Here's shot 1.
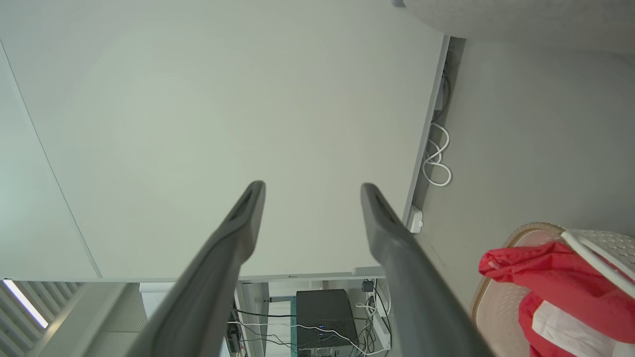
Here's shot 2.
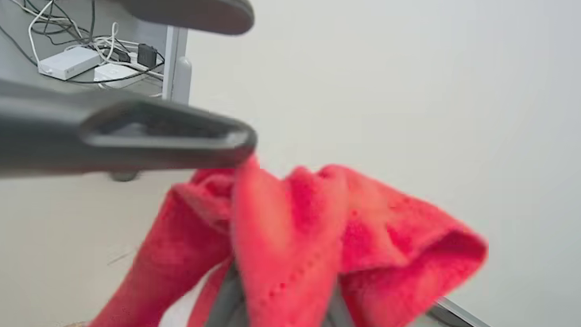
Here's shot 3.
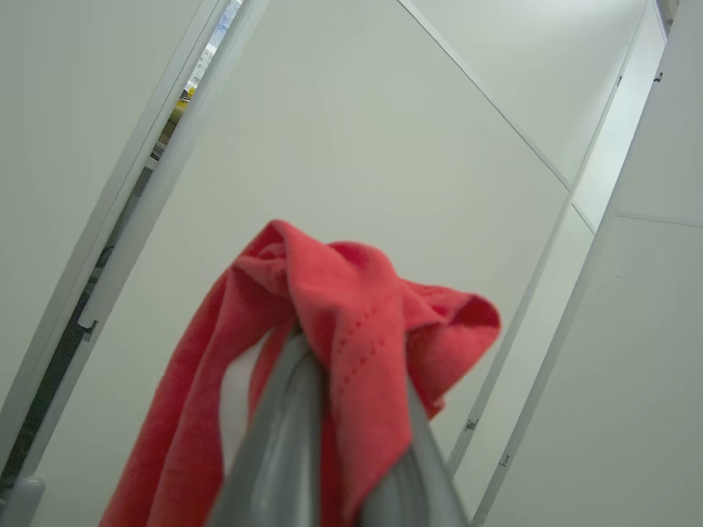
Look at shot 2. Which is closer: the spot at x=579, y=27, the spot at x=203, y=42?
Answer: The spot at x=579, y=27
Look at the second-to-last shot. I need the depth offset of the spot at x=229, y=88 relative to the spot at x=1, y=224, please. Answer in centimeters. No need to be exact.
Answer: 16 centimetres
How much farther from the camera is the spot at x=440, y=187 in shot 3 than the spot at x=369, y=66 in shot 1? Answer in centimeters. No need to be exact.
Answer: 13 centimetres
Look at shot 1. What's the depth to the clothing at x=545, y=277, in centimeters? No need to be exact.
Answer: 32 centimetres
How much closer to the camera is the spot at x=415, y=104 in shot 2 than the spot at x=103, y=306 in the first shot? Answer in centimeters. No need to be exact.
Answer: 258 centimetres
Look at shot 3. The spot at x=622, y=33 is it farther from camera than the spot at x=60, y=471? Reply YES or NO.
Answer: YES
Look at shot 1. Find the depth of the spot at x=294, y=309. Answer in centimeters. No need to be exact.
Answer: 191 centimetres
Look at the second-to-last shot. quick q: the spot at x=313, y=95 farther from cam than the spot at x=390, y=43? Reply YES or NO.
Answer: YES
